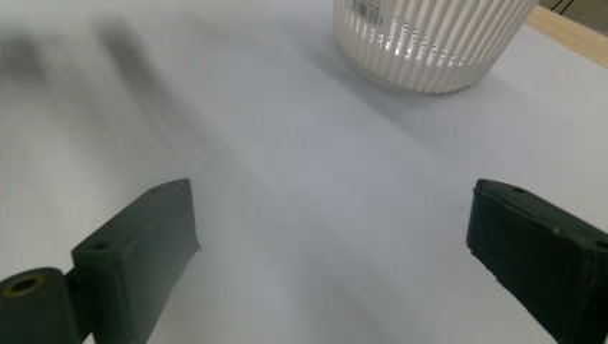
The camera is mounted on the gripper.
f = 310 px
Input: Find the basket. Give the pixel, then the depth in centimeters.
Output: (430, 39), 21 cm
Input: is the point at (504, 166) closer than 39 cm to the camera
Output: Yes.
